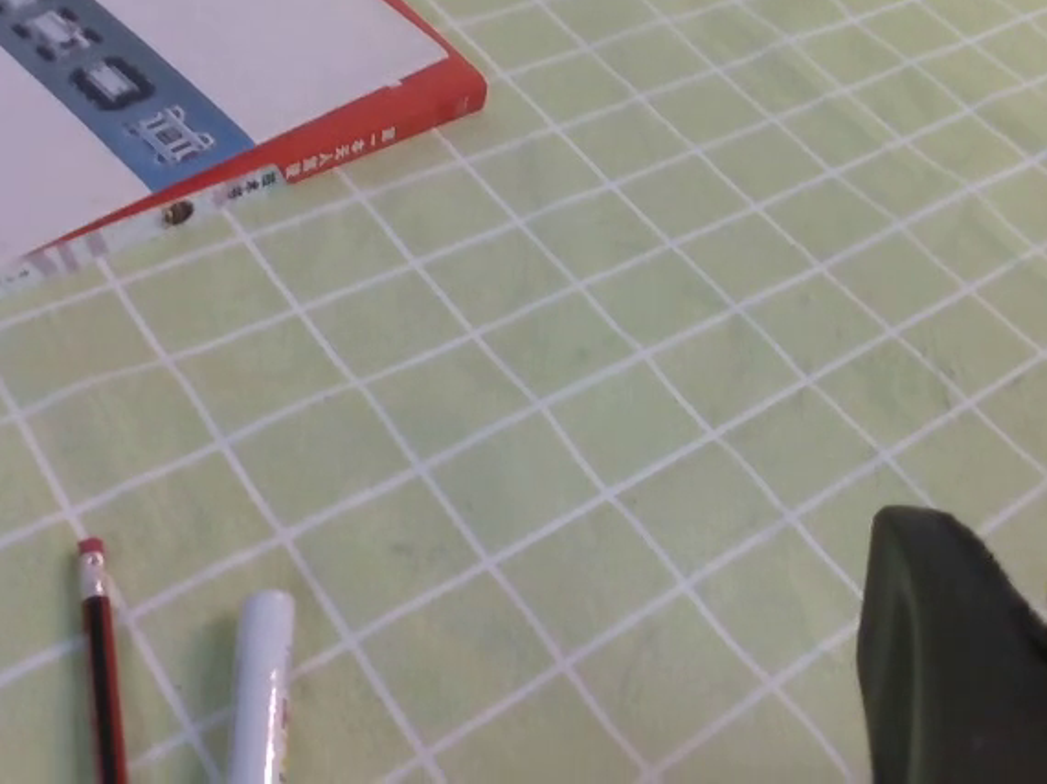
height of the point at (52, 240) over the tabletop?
about 1.6cm
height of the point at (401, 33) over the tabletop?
about 1.8cm
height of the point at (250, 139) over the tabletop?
about 1.7cm
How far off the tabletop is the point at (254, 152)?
about 1.6cm
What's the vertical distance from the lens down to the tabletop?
about 30.2cm
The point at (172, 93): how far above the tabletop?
about 1.8cm
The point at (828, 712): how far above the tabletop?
about 0.0cm
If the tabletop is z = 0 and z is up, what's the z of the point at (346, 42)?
about 1.8cm
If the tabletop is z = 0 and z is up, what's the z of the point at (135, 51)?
about 1.9cm
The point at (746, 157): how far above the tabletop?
about 0.0cm
